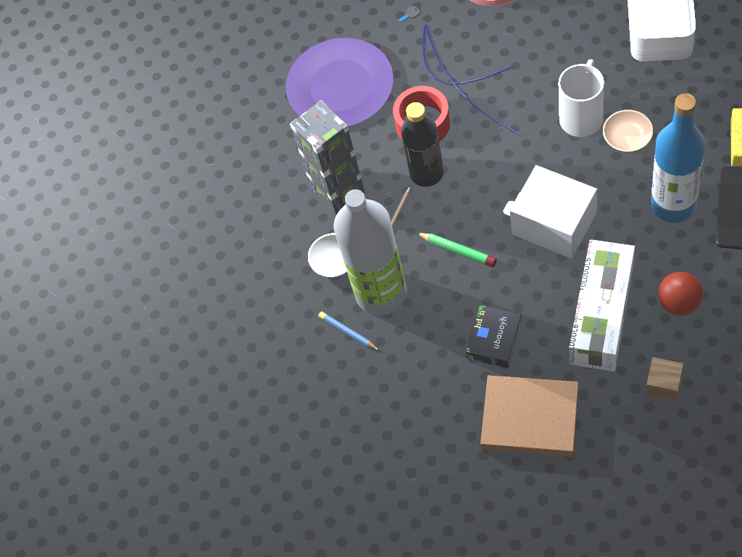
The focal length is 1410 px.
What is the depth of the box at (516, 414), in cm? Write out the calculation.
True size ≈ 14.2 cm
Edge pixels: (484, 412), (575, 419)
Size in the image = √((575 - 484)² + (419 - 412)²) = 91 px
Distance from the camera = focal length × true size / size in the image = 1410 × 14.2 / 91 = 220.0 cm
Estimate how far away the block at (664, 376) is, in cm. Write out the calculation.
True size ≈ 6.3 cm
Edge pixels: (660, 400), (668, 360)
Size in the image = √((668 - 660)² + (400 - 360)²) = 41 px
Distance from the camera = focal length × true size / size in the image = 1410 × 6.3 / 41 = 216.7 cm
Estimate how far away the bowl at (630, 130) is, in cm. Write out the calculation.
True size ≈ 8.4 cm
Edge pixels: (603, 130), (652, 130)
Size in the image = 652 - 603 = 49 px
Distance from the camera = focal length × true size / size in the image = 1410 × 8.4 / 49 = 241.7 cm
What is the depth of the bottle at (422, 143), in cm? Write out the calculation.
True size ≈ 5.8 cm
Edge pixels: (404, 147), (438, 140)
Size in the image = √((438 - 404)² + (147 - 140)²) = 35 px
Distance from the camera = focal length × true size / size in the image = 1410 × 5.8 / 35 = 233.7 cm
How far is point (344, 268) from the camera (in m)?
2.391
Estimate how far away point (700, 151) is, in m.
2.190
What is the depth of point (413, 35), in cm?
260.4
